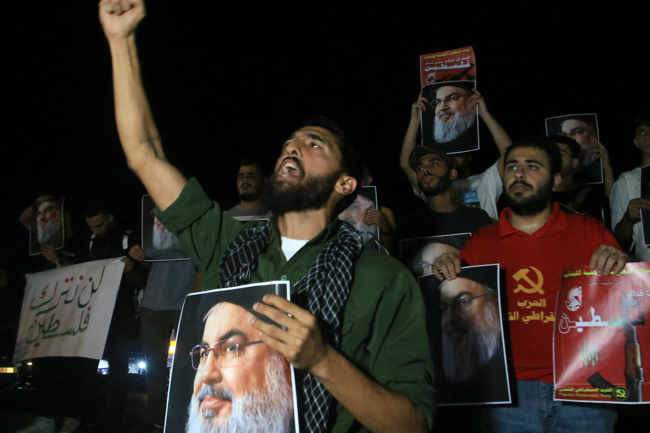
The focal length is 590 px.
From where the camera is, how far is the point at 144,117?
1.70 meters

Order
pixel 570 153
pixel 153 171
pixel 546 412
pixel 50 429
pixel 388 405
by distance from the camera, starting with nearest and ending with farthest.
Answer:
pixel 388 405
pixel 153 171
pixel 546 412
pixel 570 153
pixel 50 429

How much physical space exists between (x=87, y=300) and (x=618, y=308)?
3962 millimetres

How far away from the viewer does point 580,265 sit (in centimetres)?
241

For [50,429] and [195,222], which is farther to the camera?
[50,429]

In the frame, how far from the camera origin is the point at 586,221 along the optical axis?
260 cm

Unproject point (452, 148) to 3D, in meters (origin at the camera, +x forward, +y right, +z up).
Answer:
(4.22, 0.90, 0.48)

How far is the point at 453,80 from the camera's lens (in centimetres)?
439

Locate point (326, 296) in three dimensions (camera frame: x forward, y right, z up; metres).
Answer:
(1.48, 0.00, -0.20)

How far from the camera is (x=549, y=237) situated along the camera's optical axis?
2582 mm

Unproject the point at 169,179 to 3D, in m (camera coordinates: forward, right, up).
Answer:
(1.66, -0.44, 0.10)

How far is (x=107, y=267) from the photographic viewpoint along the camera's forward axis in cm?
485

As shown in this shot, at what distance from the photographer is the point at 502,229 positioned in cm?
267

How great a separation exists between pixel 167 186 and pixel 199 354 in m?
0.50

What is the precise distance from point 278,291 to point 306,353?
0.60ft

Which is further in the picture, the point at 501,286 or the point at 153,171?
the point at 501,286

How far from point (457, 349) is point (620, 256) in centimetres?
78

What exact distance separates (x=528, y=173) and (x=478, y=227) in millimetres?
1017

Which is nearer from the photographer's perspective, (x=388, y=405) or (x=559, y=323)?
(x=388, y=405)

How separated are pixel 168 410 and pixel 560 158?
6.91 feet

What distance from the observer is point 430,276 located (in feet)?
9.15

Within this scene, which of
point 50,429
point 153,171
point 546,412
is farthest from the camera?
point 50,429

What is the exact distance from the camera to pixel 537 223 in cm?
263
